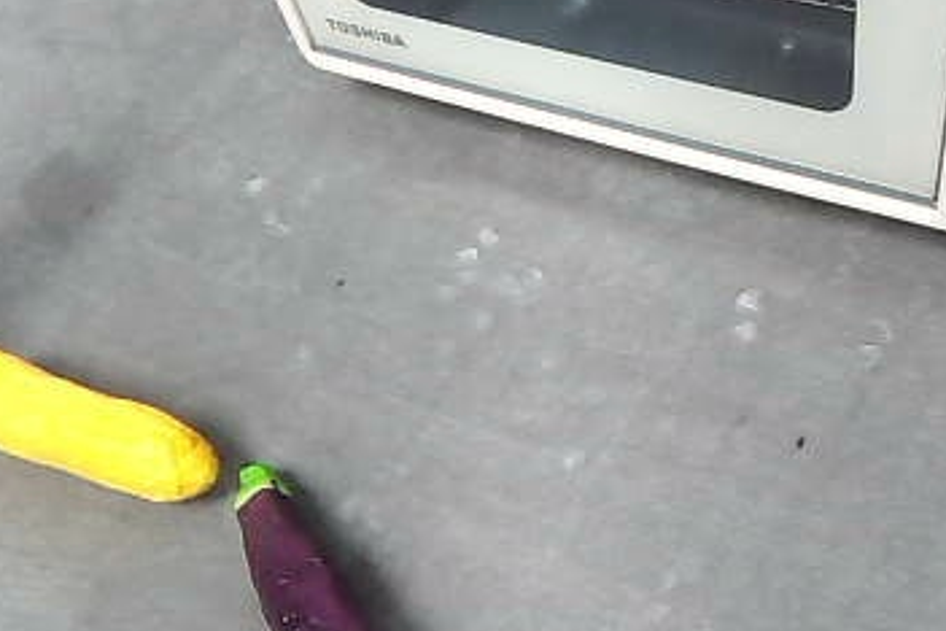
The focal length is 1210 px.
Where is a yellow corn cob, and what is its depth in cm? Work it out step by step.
Pixel: (125, 446)
Edges: (63, 470), (93, 389)
Size in pixels = √((93 - 63)² + (470 - 389)²) = 86 px
True size ≈ 3.6 cm
Distance = focal length × true size / size in pixels = 1210 × 3.6 / 86 = 50.7 cm
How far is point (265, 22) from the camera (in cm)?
63.0
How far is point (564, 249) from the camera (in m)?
0.52
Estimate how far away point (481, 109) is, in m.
0.54
